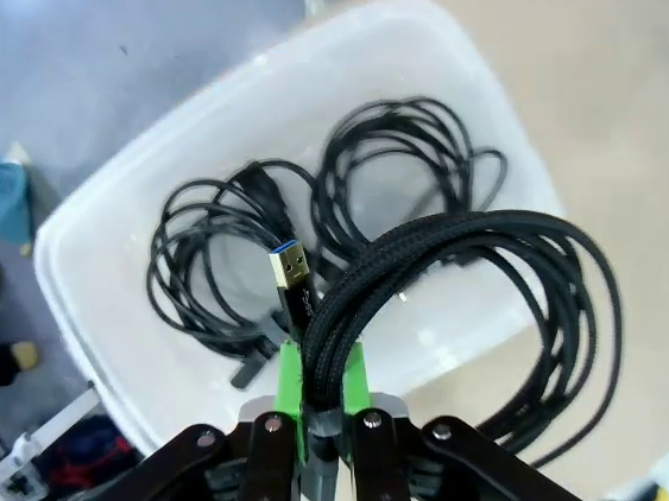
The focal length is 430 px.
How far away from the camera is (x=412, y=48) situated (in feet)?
0.988

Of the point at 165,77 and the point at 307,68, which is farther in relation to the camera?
the point at 165,77

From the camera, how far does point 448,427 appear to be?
102 mm

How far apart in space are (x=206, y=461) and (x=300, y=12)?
131.2 cm

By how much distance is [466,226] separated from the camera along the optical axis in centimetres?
12.8

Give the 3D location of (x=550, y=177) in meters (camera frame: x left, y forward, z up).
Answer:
(-0.188, 0.340, 0.064)

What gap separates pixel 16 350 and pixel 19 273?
1.023 feet

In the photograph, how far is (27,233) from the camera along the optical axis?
129.4 centimetres

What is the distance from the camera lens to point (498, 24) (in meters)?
0.323

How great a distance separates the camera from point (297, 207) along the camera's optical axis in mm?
348

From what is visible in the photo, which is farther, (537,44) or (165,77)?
(165,77)

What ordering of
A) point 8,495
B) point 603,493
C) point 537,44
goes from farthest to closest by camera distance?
point 8,495 > point 603,493 > point 537,44

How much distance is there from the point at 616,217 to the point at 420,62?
0.745 feet

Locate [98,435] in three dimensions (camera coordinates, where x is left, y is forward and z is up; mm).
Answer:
(859, 1304, -670)

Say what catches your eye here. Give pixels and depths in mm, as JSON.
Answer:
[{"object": "bin", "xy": [89, 277], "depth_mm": 304}]

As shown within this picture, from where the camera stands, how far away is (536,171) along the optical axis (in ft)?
0.750

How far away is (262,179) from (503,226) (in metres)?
0.225

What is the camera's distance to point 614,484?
0.381m
